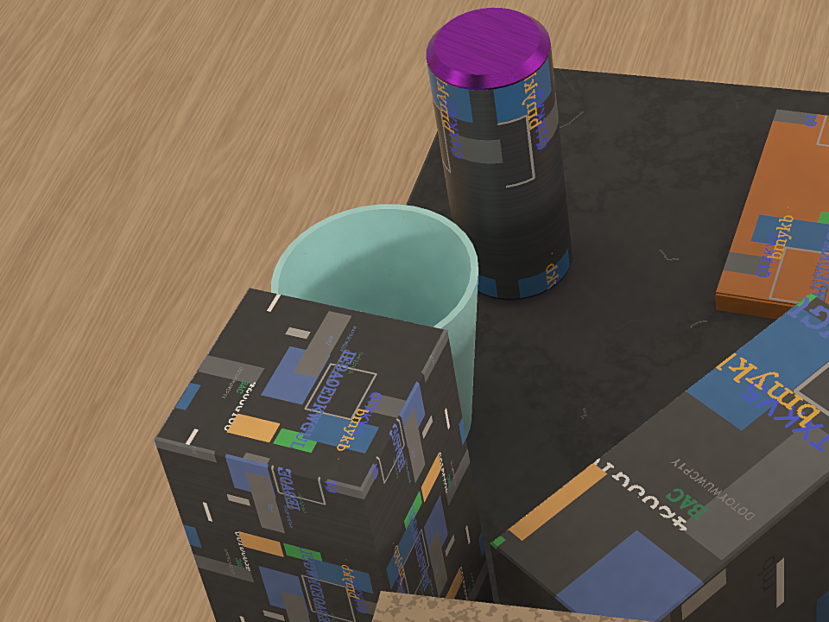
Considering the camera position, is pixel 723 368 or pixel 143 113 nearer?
pixel 723 368

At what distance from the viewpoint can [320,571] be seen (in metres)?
0.654

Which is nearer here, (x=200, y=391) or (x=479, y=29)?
(x=200, y=391)

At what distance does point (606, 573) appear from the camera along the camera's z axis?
687 millimetres

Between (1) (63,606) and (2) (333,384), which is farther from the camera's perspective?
(1) (63,606)

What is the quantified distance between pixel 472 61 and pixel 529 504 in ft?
0.613

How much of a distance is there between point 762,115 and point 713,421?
12.02 inches

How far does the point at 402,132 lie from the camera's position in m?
2.343

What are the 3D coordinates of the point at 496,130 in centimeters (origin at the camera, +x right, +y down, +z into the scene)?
(3.5, -7.6, 84.8)

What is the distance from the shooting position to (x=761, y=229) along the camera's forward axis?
3.029 ft

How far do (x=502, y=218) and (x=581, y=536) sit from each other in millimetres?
221

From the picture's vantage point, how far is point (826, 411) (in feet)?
2.376

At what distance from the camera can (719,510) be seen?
70.0cm

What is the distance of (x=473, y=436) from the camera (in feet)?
2.863

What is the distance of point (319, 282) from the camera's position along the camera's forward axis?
0.854 metres

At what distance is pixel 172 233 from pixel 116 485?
0.365 m

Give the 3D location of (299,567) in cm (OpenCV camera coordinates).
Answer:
(-3.8, 8.4, 65.7)

